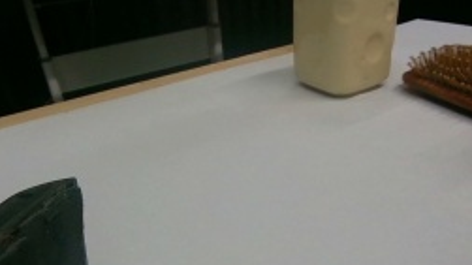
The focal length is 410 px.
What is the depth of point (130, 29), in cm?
180.6
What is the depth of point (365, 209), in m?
0.255
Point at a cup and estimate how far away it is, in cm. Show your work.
Location: (346, 29)
Opposite edges: (294, 32), (393, 32)
Span in pixels = 393 - 294 = 99 px
True span ≈ 9.8 cm
Distance from the camera = focal length · true span / span in pixels = 410 · 9.8 / 99 = 40.6 cm
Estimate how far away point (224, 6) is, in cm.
213.5
